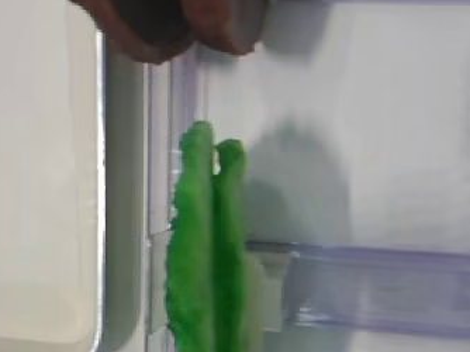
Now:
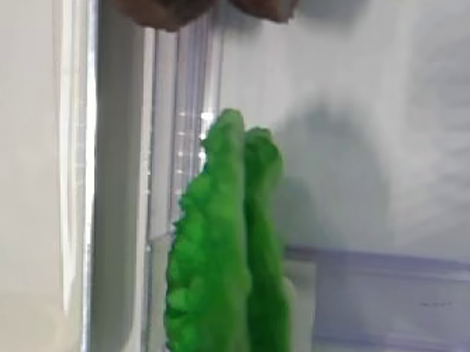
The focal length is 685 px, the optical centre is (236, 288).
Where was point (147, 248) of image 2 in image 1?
[148, 243]
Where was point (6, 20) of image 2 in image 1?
[33, 60]
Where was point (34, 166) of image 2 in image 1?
[56, 179]
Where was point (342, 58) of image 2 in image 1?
[306, 84]
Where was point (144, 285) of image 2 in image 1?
[147, 277]
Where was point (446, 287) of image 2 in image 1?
[400, 274]
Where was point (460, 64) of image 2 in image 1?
[403, 86]
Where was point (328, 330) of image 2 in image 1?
[302, 313]
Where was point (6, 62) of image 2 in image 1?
[33, 94]
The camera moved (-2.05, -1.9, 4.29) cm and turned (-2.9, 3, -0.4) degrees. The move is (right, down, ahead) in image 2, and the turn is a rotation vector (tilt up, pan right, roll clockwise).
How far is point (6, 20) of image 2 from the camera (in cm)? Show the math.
In image 1: (33, 60)
Lens distortion: small
With the camera's turn undone = (33, 60) rotated by (2.9, -3, 0.4) degrees = (-9, 15)
Parallax in x = -9 - 6 = -15 px
Pixels from centre = -9 - 236 = -245 px
Depth = (focal length * move right - pixels from centre * move ahead) / parallax = (685 * (-2.05) - (-245) * 4.29) / (-15) = (-1404.25 - (-1051.05)) / (-15) = -353.2 / (-15) = 23.5 cm
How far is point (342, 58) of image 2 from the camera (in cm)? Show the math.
In image 1: (306, 84)
Lens distortion: small
With the camera's turn undone = (306, 84) rotated by (2.9, -3, 0.4) degrees = (272, 47)
Parallax in x = 272 - 342 = -70 px
Pixels from centre = 272 - 236 = 36 px
Depth = (focal length * move right - pixels from centre * move ahead) / parallax = (685 * (-2.05) - 36 * 4.29) / (-70) = (-1404.25 - 154.44) / (-70) = -1558.69 / (-70) = 22.3 cm
